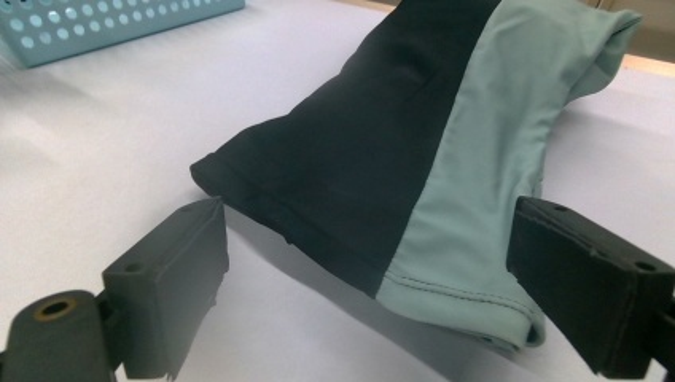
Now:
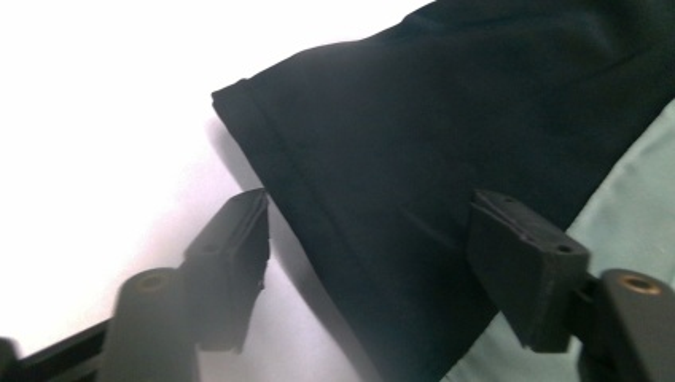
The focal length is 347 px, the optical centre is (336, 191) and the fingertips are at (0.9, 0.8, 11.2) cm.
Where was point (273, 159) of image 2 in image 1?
[241, 190]
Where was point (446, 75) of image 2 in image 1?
[337, 121]
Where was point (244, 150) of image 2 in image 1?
[218, 197]
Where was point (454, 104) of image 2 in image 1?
[347, 135]
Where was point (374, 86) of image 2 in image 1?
[295, 138]
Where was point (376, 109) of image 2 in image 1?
[300, 150]
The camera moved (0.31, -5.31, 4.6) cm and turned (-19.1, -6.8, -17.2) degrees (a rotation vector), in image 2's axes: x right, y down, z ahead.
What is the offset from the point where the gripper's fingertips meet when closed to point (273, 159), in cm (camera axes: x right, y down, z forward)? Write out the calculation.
Same point in image 1: (241, 190)
Lens distortion: small
Corrected for the turn = (241, 190) rotated by (19.1, 6.8, 17.2) degrees = (301, 49)
Shift in y = 49 − 159 = -110 px
Pixels from centre = 49 − 191 = -142 px
Depth = (focal length × move down − pixels from centre × move ahead) / shift = (347 × (-5.31) − (-142) × 4.6) / (-110) = (-1842.57 − (-653.2)) / (-110) = -1189.37 / (-110) = 10.8 cm
Right of the camera = (x − centre x) × depth / focal length = (273 − 336) × 10.8 / 347 = -2.0 cm
Down from the camera = (y − centre y) × depth / focal length = (159 − 191) × 10.8 / 347 = -1.0 cm
Offset = (right, down, depth) − fingertips = (-2.0, -1.0, 10.8) − (0.9, 0.8, 11.2) = (-2.9, -1.8, -0.4) cm
Between the fingers? no
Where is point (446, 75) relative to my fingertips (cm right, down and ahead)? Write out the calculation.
Same point in image 1: (337, 121)
Lens distortion: small
Corrected for the turn = (337, 121) rotated by (19.1, 6.8, 17.2) degrees = (424, -2)
Shift in y = -2 − 75 = -77 px
Pixels from centre = -2 − 191 = -193 px
Depth = (focal length × move down − pixels from centre × move ahead) / shift = (347 × (-5.31) − (-193) × 4.6) / (-77) = (-1842.57 − (-887.8)) / (-77) = -954.77 / (-77) = 12.4 cm
Right of the camera = (x − centre x) × depth / focal length = (446 − 336) × 12.4 / 347 = 3.9 cm
Down from the camera = (y − centre y) × depth / focal length = (75 − 191) × 12.4 / 347 = -4.1 cm
Offset = (right, down, depth) − fingertips = (3.9, -4.1, 12.4) − (0.9, 0.8, 11.2) = (3.0, -4.9, 1.2) cm
Between the fingers? no
